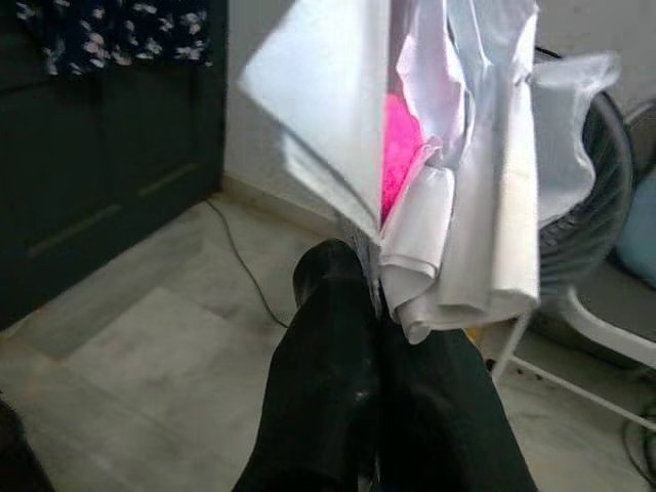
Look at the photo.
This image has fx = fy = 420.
distant one of point x=183, y=466, point x=384, y=294	point x=183, y=466
point x=596, y=121 z-depth	336 millimetres
deeper of point x=428, y=96 and point x=175, y=345	point x=175, y=345
point x=456, y=175 distance from viewpoint	70 millimetres
3D dist point x=468, y=138 to point x=596, y=121	336 millimetres
point x=468, y=138 range from camera	73 millimetres
